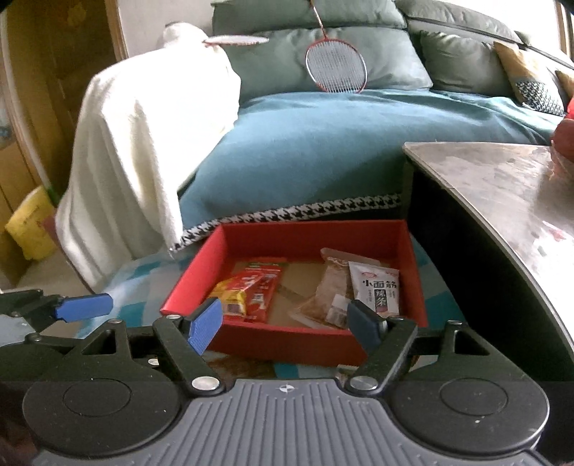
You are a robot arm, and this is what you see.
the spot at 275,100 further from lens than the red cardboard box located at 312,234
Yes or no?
Yes.

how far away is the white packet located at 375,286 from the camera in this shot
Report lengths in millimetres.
The camera is separated from the white packet located at 375,286 by 308 millimeters.

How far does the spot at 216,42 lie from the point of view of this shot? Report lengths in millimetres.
The photo places the spot at 216,42 at a depth of 595 millimeters.

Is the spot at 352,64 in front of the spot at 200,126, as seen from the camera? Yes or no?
No.

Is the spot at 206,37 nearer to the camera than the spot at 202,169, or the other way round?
Of the spot at 202,169 and the spot at 206,37, the one in front from the camera's view is the spot at 202,169.

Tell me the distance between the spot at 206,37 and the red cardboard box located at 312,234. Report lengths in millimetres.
The direct distance between the spot at 206,37 and the red cardboard box located at 312,234 works out to 823 millimeters.

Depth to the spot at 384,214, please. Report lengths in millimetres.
The scene depth at the spot at 384,214 is 424 millimeters.

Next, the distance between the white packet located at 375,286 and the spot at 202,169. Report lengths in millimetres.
The 3D distance between the white packet located at 375,286 and the spot at 202,169 comes to 322 millimeters.

